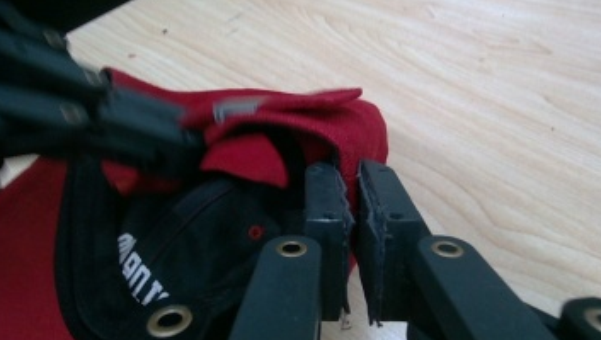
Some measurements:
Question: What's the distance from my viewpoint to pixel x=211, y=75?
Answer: 12.5 in

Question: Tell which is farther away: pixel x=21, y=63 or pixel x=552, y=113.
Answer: Pixel x=552, y=113

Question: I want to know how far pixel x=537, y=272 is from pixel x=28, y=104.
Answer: 8.4 in

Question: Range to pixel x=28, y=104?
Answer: 4.5 in

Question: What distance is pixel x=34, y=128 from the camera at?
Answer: 4.5 in

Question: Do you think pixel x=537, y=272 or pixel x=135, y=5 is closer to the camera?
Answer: Pixel x=537, y=272

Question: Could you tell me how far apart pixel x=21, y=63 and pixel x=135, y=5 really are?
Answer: 14.4 in

